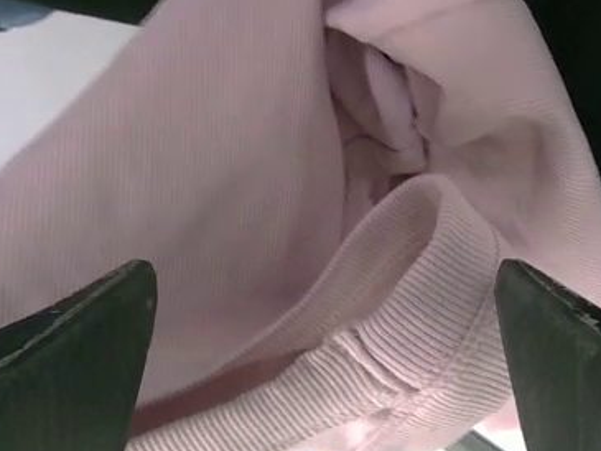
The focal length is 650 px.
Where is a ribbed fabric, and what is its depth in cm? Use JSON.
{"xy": [326, 137], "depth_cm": 20.5}
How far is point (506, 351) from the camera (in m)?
0.142
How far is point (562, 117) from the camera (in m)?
0.172
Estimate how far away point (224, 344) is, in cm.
18.0
